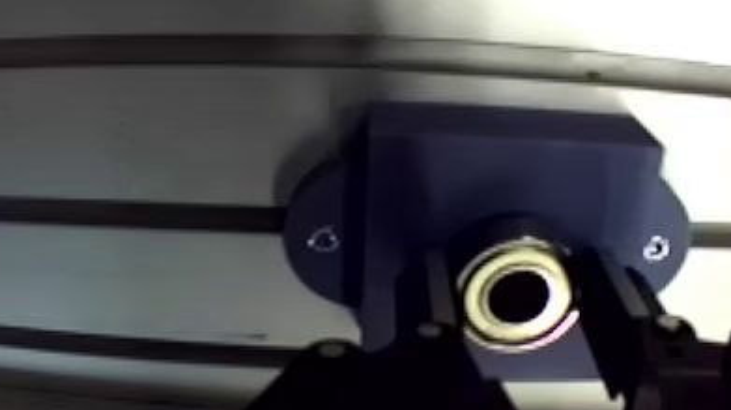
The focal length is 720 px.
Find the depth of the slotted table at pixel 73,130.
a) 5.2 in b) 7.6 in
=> b
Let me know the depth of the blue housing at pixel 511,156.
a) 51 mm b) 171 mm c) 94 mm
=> b
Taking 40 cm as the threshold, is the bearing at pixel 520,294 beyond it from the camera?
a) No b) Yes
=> a
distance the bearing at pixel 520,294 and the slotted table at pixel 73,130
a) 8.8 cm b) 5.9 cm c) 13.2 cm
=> c
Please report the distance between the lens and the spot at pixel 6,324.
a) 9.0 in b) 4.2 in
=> a
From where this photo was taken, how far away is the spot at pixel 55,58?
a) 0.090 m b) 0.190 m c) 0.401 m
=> b
